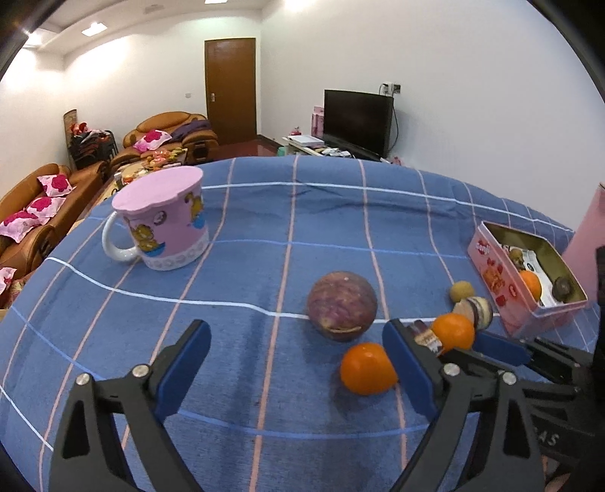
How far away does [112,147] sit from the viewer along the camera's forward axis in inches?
97.30

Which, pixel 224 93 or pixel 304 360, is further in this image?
pixel 224 93

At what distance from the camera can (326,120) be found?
5.809 feet

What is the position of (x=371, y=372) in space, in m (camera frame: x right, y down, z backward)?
(0.044, 0.065, -0.117)

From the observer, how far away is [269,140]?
3.562m

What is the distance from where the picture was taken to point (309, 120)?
230.5 cm

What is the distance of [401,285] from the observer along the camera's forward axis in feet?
0.677

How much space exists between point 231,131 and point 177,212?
4.193 m

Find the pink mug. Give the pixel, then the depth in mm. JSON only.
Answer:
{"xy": [166, 219], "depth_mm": 183}

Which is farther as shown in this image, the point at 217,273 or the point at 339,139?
the point at 339,139

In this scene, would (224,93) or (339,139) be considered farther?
(224,93)

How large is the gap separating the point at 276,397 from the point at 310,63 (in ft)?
9.387

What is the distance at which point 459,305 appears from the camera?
0.164 metres

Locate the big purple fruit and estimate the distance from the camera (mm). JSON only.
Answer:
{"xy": [342, 310], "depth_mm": 140}

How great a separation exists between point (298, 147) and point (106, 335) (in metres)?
2.040

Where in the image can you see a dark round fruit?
(562, 288)

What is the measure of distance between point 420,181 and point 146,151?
3.209 m

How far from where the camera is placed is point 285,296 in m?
0.193

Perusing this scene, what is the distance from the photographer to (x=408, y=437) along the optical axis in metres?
0.102

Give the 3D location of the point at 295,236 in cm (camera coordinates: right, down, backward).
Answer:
(0.0, -2.5, -25.6)

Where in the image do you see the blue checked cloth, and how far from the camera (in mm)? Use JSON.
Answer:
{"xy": [265, 227], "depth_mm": 268}
